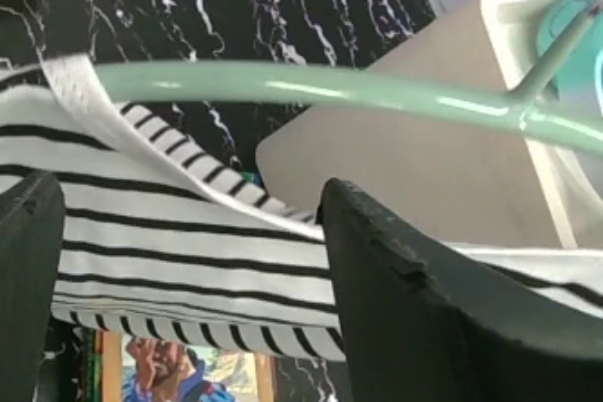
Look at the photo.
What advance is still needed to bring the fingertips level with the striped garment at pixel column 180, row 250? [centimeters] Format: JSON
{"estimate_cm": 2.0}
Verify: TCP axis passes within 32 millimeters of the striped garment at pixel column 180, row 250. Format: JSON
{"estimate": false}
